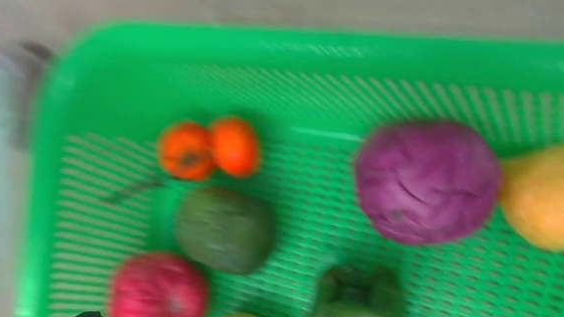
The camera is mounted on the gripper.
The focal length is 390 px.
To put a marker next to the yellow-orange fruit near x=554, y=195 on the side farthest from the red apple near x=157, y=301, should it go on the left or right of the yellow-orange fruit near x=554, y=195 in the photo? right
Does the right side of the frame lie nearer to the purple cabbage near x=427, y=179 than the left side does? yes
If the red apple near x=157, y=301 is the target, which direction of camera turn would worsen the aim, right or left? right
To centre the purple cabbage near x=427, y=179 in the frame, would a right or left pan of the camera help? right
